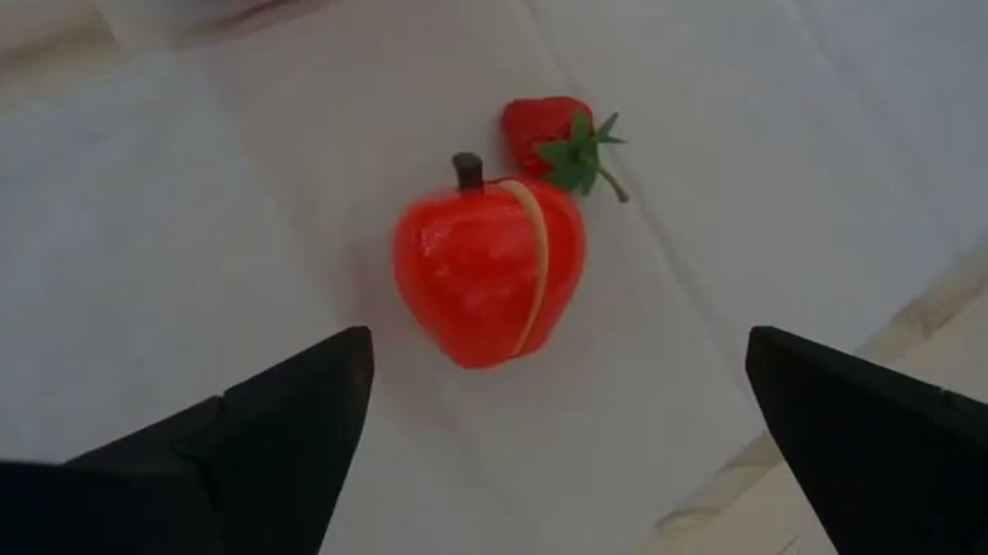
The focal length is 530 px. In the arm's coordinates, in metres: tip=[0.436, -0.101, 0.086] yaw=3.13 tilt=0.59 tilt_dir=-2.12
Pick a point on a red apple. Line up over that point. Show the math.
Red apple: pixel (486, 271)
Spot straight below the gripper: (495, 352)
Offset right in the picture ≈ -0.006 m
Offset up in the picture ≈ 0.022 m
Picture right, in the arm's axes = (cos(yaw), sin(yaw)) = (cos(3.13), sin(3.13)) = (-1.000, 0.012)
Picture up, in the arm's axes = (-sin(yaw), cos(yaw)) = (-0.012, -1.000)
Move = offset right × picture right + offset up × picture up = -0.006 × (-1.000, 0.012) + 0.022 × (-0.012, -1.000) = (0.006, -0.022) m
Goal = tip + move = (0.436, -0.101) + (0.006, -0.022) = (0.442, -0.123) m
Distance to move = √(0.006² + (-0.022)²) = 0.023 m
Lined up already (within 0.02 m)? 0.023 ≥ 0.02, so no
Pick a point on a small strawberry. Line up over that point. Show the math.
Small strawberry: pixel (552, 137)
Spot straight below the gripper: (495, 352)
Offset right in the picture ≈ 0.021 m
Offset up in the picture ≈ 0.071 m
Picture right, in the arm's axes = (cos(yaw), sin(yaw)) = (cos(3.13), sin(3.13)) = (-1.000, 0.012)
Picture up, in the arm's axes = (-sin(yaw), cos(yaw)) = (-0.012, -1.000)
Move = offset right × picture right + offset up × picture up = 0.021 × (-1.000, 0.012) + 0.071 × (-0.012, -1.000) = (-0.022, -0.071) m
Goal = tip + move = (0.436, -0.101) + (-0.022, -0.071) = (0.414, -0.172) m
Distance to move = √((-0.022)² + (-0.071)²) = 0.074 m
Lined up already (within 0.02 m)? 0.074 ≥ 0.02, so no
